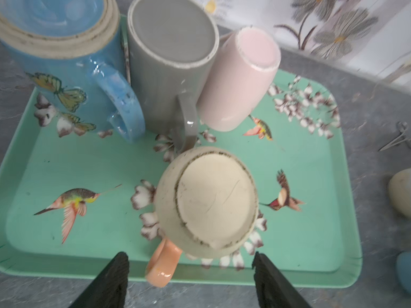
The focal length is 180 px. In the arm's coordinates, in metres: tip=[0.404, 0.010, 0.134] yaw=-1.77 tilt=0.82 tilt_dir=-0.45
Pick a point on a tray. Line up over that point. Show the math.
Tray: pixel (97, 155)
Going straight down, the gripper lands at: (175, 249)
Offset right in the image ≈ -0.082 m
Offset up in the image ≈ 0.088 m
Image right, in the arm's axes = (cos(yaw), sin(yaw)) = (cos(-1.77), sin(-1.77)) = (-0.198, -0.980)
Image up, in the arm's axes = (-sin(yaw), cos(yaw)) = (0.980, -0.198)
Move = offset right · image right + offset up · image up = -0.082 · (-0.198, -0.980) + 0.088 · (0.980, -0.198) = (0.102, 0.063) m
Goal = tip + move = (0.404, 0.010) + (0.102, 0.063) = (0.506, 0.073) m
Length of the move = √(0.102² + 0.063²) = 0.120 m
Already lined up (within 0.02 m)? 0.120 ≥ 0.02, so no
